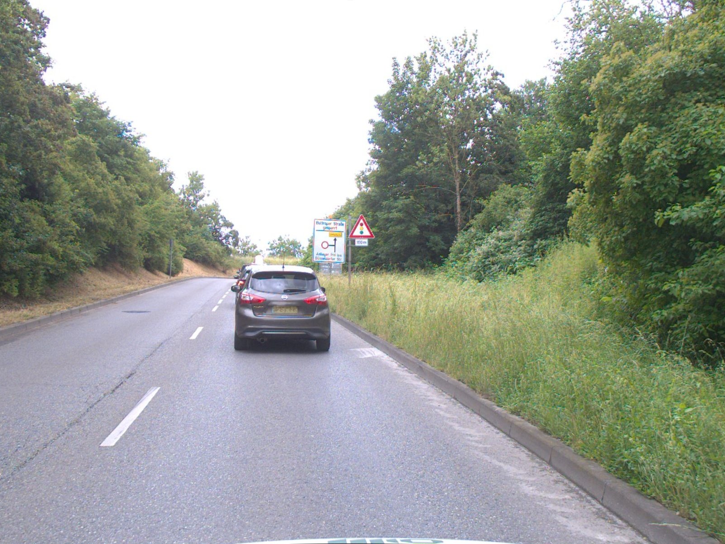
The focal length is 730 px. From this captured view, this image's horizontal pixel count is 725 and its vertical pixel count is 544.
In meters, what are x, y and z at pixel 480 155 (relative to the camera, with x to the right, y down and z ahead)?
(7.02, -6.63, 43.84)

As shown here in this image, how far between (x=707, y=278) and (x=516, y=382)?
7.21 feet

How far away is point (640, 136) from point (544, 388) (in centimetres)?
277

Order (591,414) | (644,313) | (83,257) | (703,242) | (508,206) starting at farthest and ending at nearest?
(508,206), (83,257), (644,313), (703,242), (591,414)

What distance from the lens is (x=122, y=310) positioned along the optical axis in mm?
22788

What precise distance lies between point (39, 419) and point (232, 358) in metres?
5.10

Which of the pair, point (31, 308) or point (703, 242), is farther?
point (31, 308)

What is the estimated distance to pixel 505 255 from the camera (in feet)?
89.0

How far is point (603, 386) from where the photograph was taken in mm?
5824

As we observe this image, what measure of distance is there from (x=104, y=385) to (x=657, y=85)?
736 cm

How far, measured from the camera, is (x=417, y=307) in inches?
556

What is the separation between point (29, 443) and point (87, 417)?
113 cm

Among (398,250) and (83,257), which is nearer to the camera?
(83,257)

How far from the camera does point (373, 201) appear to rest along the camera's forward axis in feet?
147

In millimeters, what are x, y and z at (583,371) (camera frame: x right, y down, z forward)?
(1893, 816, 6315)

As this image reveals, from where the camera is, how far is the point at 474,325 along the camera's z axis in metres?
9.99

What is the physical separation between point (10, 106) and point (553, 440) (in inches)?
731

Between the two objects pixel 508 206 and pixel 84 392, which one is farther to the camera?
pixel 508 206

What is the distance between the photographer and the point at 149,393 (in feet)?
28.4

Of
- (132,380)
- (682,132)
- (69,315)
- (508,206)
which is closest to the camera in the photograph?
(682,132)

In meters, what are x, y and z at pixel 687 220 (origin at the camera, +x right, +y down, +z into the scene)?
(3.40, -0.51, 7.72)

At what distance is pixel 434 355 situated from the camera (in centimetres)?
1089

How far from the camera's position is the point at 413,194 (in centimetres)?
4524
